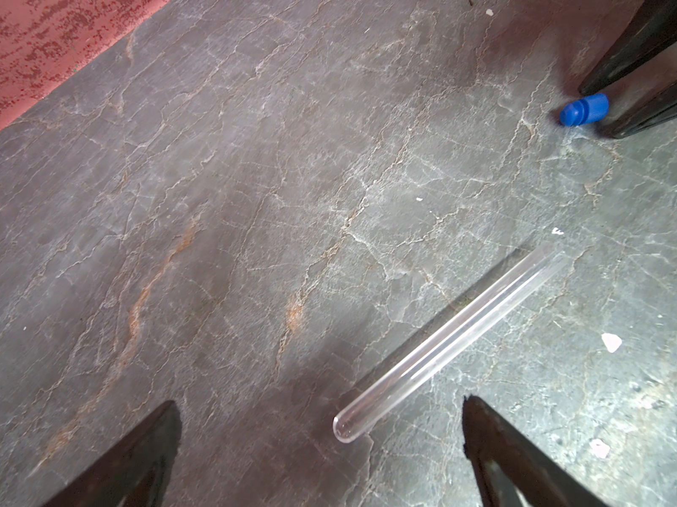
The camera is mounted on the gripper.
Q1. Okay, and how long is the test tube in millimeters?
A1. Somewhere around 159 mm.

